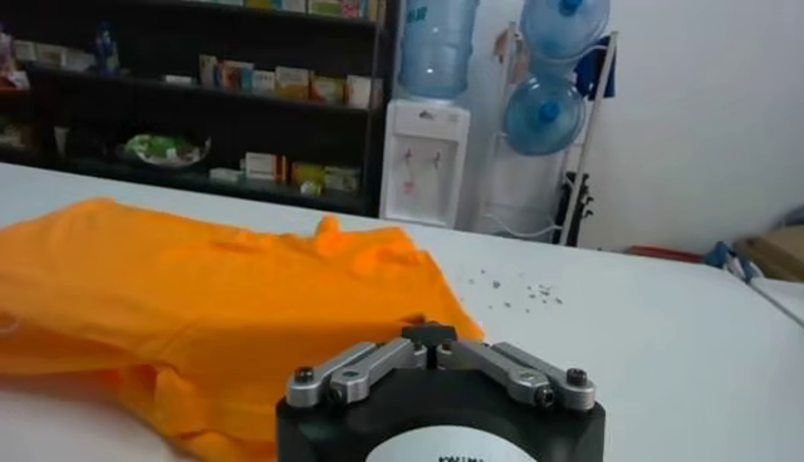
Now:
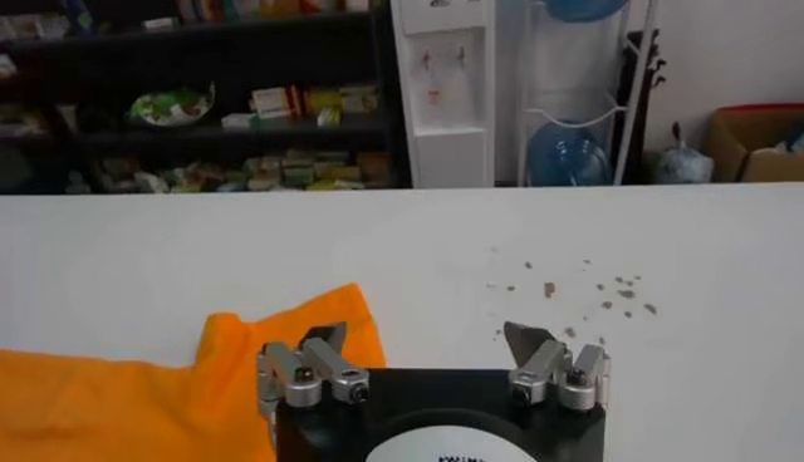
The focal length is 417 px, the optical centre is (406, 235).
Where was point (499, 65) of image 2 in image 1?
[464, 176]
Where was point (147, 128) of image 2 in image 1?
[137, 163]
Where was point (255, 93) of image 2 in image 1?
[248, 154]
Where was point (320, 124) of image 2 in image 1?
[303, 192]
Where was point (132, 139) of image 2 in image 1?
[118, 170]
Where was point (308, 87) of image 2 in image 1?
[297, 159]
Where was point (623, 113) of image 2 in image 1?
[559, 231]
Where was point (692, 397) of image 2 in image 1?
[577, 343]
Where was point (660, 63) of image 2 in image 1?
[589, 199]
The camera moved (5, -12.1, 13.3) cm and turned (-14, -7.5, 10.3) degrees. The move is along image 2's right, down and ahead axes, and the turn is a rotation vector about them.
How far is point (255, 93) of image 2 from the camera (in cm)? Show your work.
In image 1: (248, 154)
Lens distortion: small
With the camera's turn undone = (248, 154) rotated by (14, 7.5, -10.3) degrees = (278, 74)
Parallax in x = 278 - 255 = 23 px
Pixels from centre = 278 - 406 = -128 px
Depth = (focal length * move right - pixels from centre * move ahead) / parallax = (417 * 5 - (-128) * 13.3) / 23 = (2085 - (-1702.4)) / 23 = 3787.4 / 23 = 164.7 cm
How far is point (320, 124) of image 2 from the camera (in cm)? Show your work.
In image 1: (303, 192)
Lens distortion: small
With the camera's turn undone = (303, 192) rotated by (14, 7.5, -10.3) degrees = (340, 102)
Parallax in y = 102 - 124 = -22 px
Pixels from centre = 102 - 235 = -133 px
Depth = (focal length * move down - pixels from centre * move ahead) / parallax = (417 * (-12.1) - (-133) * 13.3) / (-22) = (-5045.7 - (-1768.9)) / (-22) = -3276.8 / (-22) = 148.9 cm
